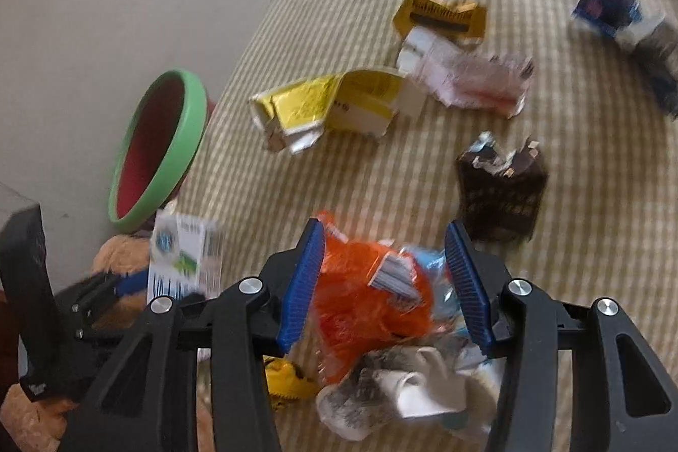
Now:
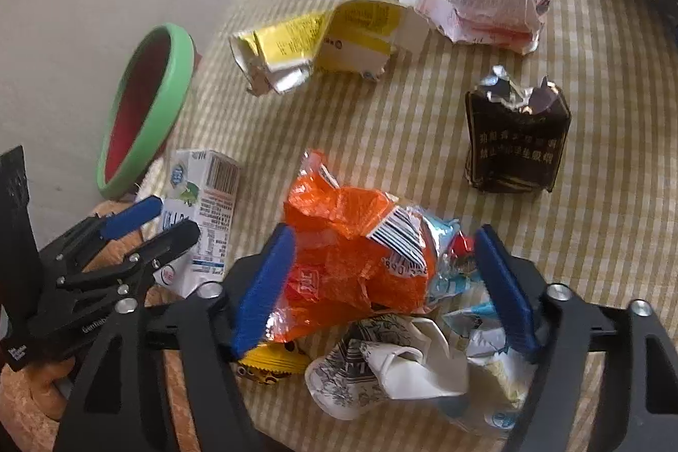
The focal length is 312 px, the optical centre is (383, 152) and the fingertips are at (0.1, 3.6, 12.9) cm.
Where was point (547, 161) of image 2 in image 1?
[526, 215]
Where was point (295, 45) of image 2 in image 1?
[307, 109]
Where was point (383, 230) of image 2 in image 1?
[384, 273]
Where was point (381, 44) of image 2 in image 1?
[383, 109]
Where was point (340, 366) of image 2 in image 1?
[350, 392]
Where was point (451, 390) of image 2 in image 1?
[452, 406]
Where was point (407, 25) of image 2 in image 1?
[406, 92]
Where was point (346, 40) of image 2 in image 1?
[352, 103]
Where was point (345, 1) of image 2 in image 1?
[351, 66]
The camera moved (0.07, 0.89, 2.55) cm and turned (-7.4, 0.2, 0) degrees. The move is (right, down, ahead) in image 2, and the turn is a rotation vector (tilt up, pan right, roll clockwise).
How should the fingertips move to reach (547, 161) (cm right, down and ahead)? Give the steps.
Same point in image 1: (526, 215)
Lens distortion: significant, but it mostly cancels in the depth
With the camera's turn undone = (526, 215) rotated by (7.4, -0.2, 0) degrees = (522, 174)
Parallax in x = 522 − 547 = -25 px
Pixels from centre = 522 − 383 = 139 px
Depth = (focal length × move right − pixels from centre × move ahead) / parallax = (312 × 0.07 − 139 × 2.55) / (-25) = (21.84 − 354.45) / (-25) = -332.61 / (-25) = 13.3 cm
Right of the camera ≈ 7.8 cm
Down from the camera ≈ 0.5 cm
From the fingertips = (right, down, depth) − fingertips = (7.8, 0.5, 13.3) − (0.1, 3.6, 12.9) = (7.7, -3.1, 0.4) cm
Between the fingers? no
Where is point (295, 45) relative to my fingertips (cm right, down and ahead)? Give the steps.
Same point in image 1: (307, 109)
Lens distortion: too large to triangulate
Depth ≈ 17.1 cm
Right of the camera ≈ -5.2 cm
Down from the camera ≈ -6.3 cm
From the fingertips = (right, down, depth) − fingertips = (-5.2, -6.3, 17.1) − (0.1, 3.6, 12.9) = (-5.3, -9.9, 4.2) cm
Between the fingers? no
